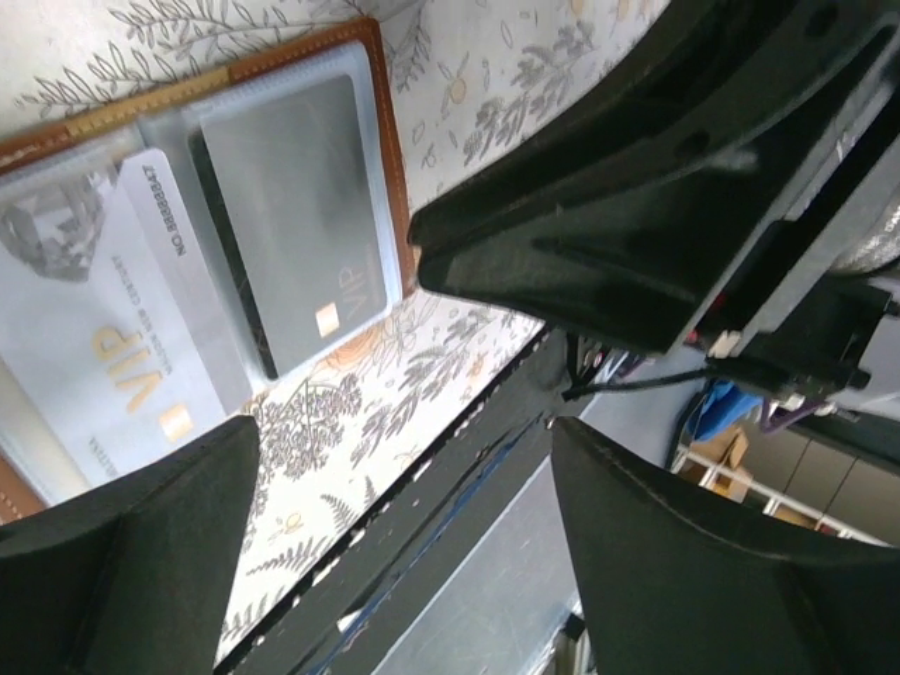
How far left or right should I steer the arm to line up with the card holder seen at x=30, y=270?
(A) right 0.084 metres
(B) left 0.084 metres
Answer: B
Advance the TCP 0.036 metres along its approach direction: would it remain short of the card holder seen at x=30, y=270?
(A) No
(B) Yes
Answer: A
